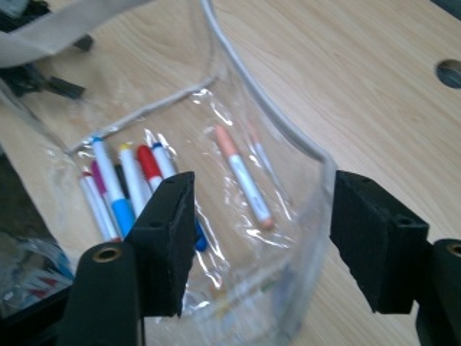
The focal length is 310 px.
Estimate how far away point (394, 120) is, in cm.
38.5
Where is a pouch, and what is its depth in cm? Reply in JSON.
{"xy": [278, 130], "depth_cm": 37.9}
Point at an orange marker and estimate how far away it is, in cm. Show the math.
Position in the image: (245, 179)
Opposite edges: (217, 125), (269, 227)
Span in pixels = √((269 − 217)² + (227 − 125)²) = 114 px
True span ≈ 13.4 cm
Depth = focal length × true span ÷ span in pixels = 310 × 13.4 ÷ 114 = 36.4 cm
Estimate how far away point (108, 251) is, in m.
0.069
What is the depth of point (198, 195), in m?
0.350
